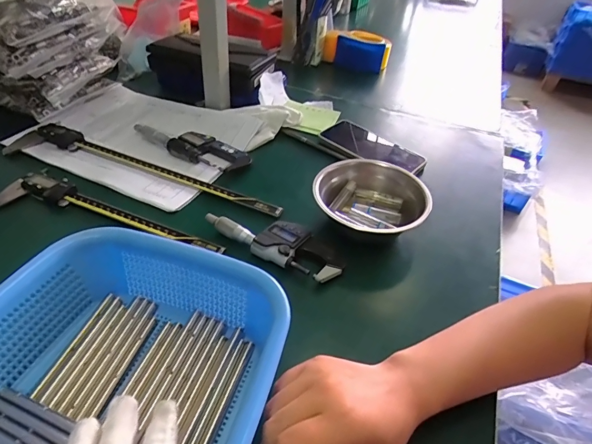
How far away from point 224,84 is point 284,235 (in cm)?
30.5

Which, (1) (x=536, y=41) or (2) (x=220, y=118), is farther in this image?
(1) (x=536, y=41)

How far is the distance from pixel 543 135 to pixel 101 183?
195.6 centimetres

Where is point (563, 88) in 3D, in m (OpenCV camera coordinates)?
(1.481, -0.739, 2.189)

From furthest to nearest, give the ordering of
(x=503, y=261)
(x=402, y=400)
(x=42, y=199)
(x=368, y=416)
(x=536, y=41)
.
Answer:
(x=536, y=41)
(x=503, y=261)
(x=42, y=199)
(x=402, y=400)
(x=368, y=416)

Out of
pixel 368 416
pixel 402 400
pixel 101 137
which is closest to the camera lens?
pixel 368 416

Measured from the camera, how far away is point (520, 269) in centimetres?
145.8

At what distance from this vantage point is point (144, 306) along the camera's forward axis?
0.36 metres

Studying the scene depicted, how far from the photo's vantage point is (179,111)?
607 millimetres

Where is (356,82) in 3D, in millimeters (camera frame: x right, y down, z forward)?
(122, -280, 795)

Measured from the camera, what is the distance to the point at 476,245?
1.478 ft

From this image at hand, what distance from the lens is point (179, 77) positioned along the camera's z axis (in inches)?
24.50

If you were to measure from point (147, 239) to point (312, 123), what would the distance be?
374mm

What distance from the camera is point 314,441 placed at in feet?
0.75

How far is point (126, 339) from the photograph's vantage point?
12.88 inches

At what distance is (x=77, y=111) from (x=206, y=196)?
27.6cm

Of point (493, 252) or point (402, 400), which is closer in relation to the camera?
point (402, 400)

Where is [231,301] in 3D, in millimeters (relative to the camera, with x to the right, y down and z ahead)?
(-55, 67, 333)

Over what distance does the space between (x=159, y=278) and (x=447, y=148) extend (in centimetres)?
48.4

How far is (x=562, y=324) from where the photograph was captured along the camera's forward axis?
0.32 metres

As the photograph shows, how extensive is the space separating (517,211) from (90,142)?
62.13 inches

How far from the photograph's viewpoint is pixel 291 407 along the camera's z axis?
0.25 meters
